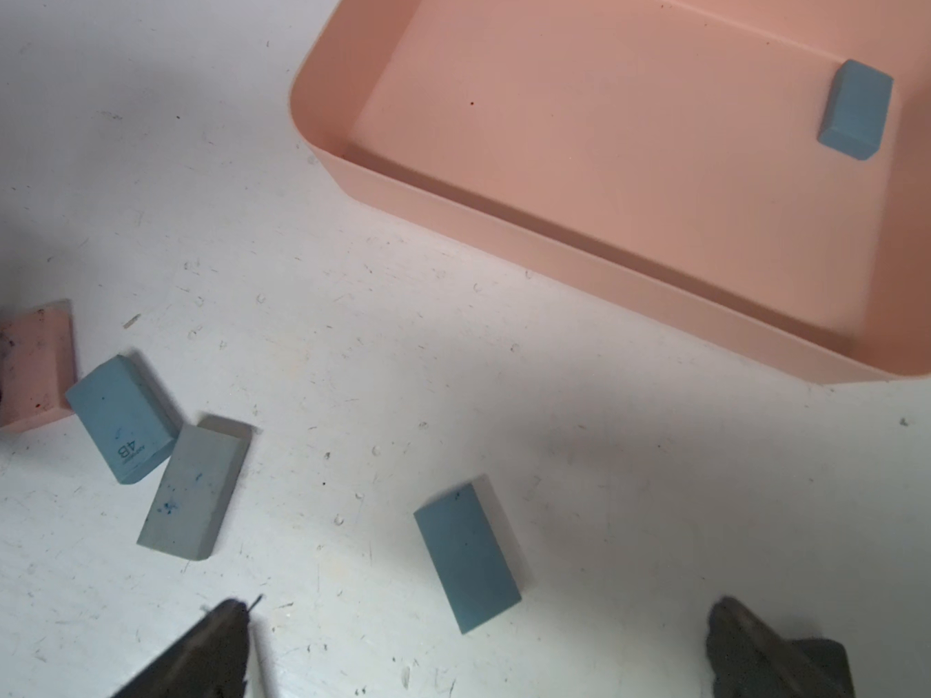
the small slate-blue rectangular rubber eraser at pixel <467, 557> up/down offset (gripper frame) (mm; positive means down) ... 52
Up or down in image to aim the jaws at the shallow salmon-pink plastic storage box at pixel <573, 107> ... up
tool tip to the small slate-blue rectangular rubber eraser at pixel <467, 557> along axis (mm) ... 63
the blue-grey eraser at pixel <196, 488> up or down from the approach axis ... down
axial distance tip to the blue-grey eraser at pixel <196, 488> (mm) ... 76
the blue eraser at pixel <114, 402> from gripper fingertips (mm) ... 177
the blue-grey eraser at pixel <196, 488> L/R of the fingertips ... left
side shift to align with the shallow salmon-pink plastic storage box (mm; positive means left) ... -45
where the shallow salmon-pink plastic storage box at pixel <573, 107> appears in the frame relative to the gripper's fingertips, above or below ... above
